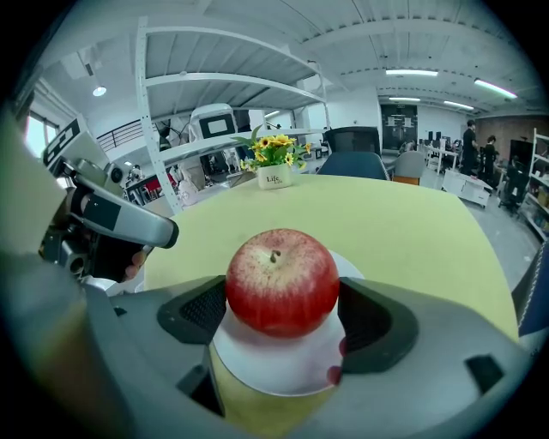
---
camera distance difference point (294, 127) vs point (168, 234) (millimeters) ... 1860
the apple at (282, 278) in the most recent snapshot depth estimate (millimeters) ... 59
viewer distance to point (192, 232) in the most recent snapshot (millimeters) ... 278
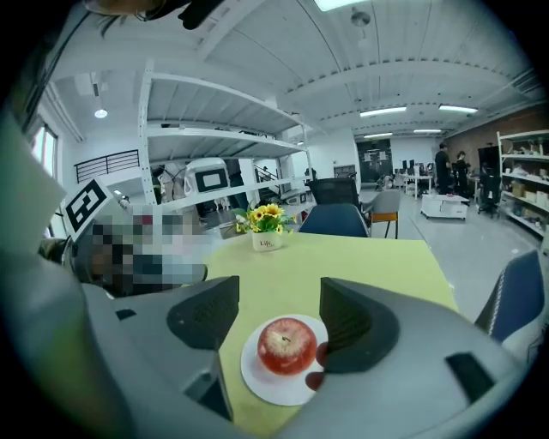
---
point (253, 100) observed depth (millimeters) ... 1018
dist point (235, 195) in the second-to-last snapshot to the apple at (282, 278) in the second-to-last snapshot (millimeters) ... 443
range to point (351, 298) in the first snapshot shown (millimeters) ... 59
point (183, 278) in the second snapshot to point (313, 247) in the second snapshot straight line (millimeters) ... 434
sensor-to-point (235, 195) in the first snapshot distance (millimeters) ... 461
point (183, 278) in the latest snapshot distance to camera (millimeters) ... 103
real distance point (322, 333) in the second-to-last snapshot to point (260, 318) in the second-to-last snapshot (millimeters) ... 67
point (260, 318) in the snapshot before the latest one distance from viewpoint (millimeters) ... 55
